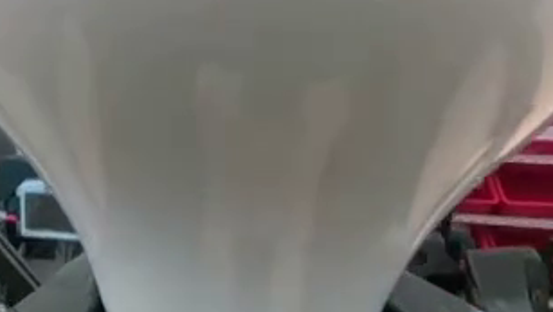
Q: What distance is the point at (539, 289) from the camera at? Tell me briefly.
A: Estimated at 27.7cm.
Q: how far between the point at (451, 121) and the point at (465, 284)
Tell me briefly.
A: Roughly 20.4cm in a straight line.
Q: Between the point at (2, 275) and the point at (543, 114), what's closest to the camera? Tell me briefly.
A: The point at (543, 114).
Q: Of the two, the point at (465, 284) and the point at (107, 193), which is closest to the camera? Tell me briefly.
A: The point at (107, 193), by the look of it.
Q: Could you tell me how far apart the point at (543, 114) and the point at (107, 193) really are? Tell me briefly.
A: 4.9cm
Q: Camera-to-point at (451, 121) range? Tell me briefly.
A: I'd estimate 6.3cm.
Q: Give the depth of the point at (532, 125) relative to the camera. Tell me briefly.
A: It's roughly 6.9cm from the lens.
